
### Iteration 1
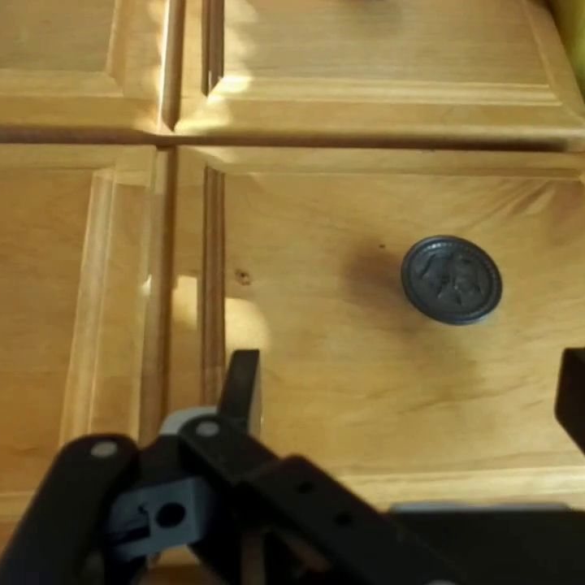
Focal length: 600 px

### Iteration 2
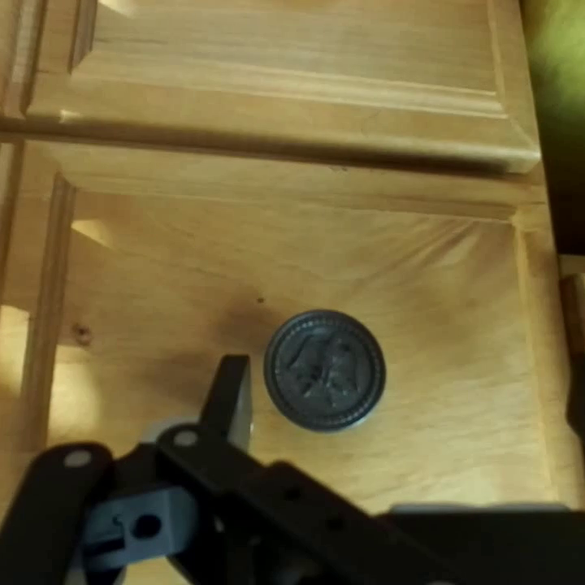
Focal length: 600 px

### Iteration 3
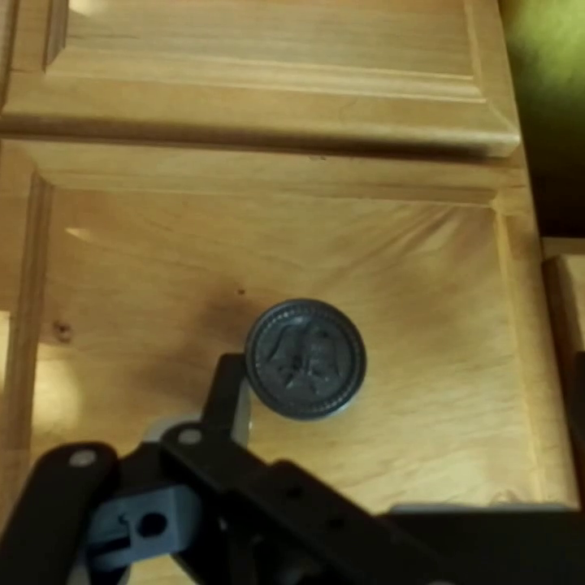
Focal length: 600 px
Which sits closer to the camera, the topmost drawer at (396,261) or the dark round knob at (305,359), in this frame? The dark round knob.
